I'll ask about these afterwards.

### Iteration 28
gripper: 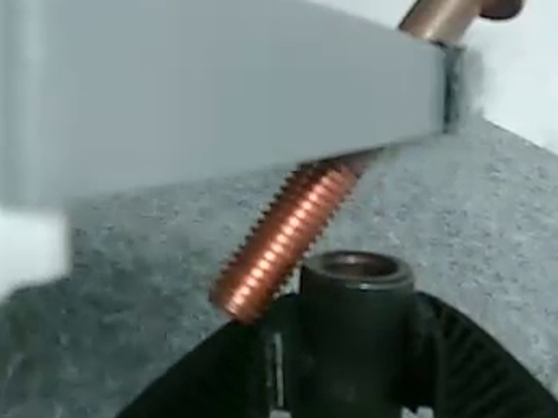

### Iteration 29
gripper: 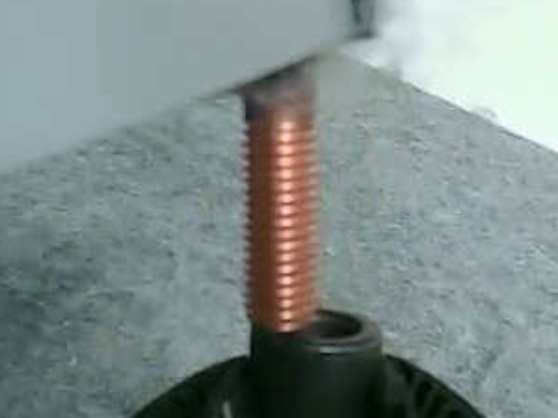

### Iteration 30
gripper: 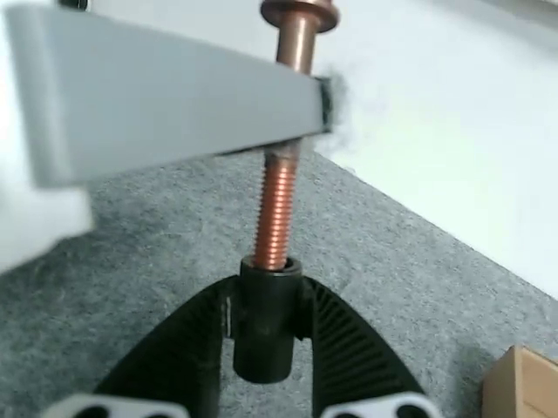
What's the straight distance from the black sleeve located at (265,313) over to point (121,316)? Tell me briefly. approx 15.0 centimetres
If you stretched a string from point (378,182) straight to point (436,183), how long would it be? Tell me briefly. It's about 6.9 centimetres.
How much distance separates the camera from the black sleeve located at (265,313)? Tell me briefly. The depth is 11.6 centimetres.
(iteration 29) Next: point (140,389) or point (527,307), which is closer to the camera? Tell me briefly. It looks like point (140,389) is nearer.
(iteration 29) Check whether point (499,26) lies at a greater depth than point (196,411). yes
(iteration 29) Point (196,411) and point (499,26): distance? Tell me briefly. Just about 39.7 centimetres.
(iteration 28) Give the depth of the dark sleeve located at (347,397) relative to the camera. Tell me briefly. Approximately 11.9 centimetres.
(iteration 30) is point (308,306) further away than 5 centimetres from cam yes
